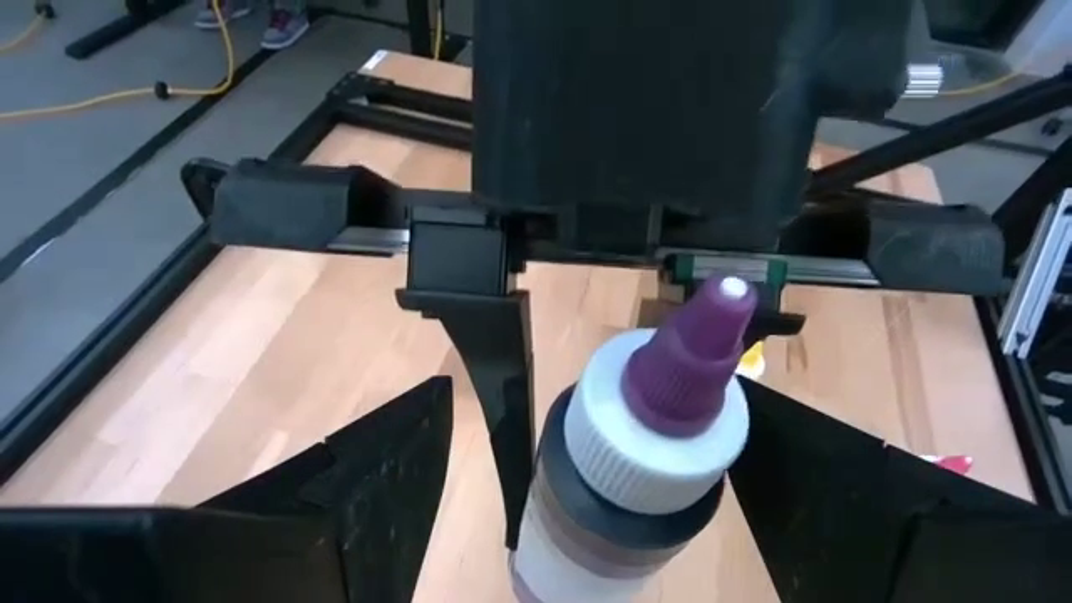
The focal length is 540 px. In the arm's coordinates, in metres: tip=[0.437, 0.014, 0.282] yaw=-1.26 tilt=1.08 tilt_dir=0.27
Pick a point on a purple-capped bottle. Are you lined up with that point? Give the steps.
Purple-capped bottle: pixel (645, 427)
Spot straight below the gripper: (591, 401)
Error right in the image ≈ 0.004 m
Error up in the image ≈ -0.018 m
Image right, in the arm's axes = (cos(yaw), sin(yaw)) = (cos(-1.26), sin(-1.26)) = (0.306, -0.952)
Image up, in the arm's axes = (-sin(yaw), cos(yaw)) = (0.952, 0.306)
Move = error right × image right + error up × image up = 0.004 × (0.306, -0.952) + (-0.018) × (0.952, 0.306) = (-0.016, -0.009) m
New position = tip + move = (0.437, 0.014) + (-0.016, -0.009) = (0.421, 0.005) m
Length of the move = √((-0.016)² + (-0.009)²) = 0.018 m
Lined up (within 0.02 m)? 0.018 < 0.02, so yes
